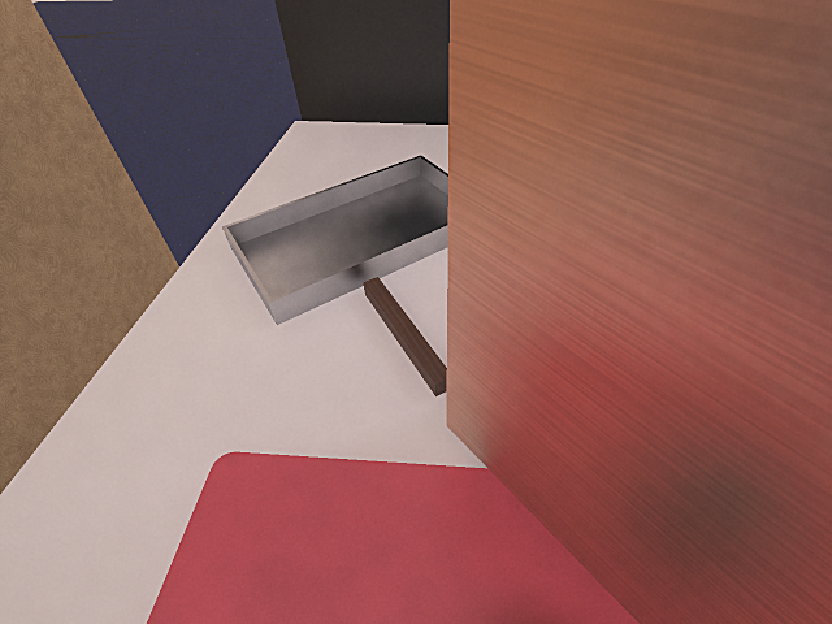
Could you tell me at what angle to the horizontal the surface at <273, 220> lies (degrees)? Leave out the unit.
90
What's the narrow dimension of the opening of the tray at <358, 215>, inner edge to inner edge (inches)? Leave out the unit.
3.6
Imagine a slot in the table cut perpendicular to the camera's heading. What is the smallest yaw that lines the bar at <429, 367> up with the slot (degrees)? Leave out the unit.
61
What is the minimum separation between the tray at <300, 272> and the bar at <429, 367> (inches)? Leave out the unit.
0.3
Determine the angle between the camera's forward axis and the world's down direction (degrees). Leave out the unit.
44
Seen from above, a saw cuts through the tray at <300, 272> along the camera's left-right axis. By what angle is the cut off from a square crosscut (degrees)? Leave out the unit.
60
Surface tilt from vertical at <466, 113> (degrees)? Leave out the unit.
0
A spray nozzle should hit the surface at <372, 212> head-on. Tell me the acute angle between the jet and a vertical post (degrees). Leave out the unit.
0
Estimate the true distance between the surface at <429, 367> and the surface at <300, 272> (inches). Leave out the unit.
5.0
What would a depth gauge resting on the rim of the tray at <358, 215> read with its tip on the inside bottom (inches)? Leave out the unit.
0.7
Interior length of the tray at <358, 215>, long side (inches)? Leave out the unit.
6.7
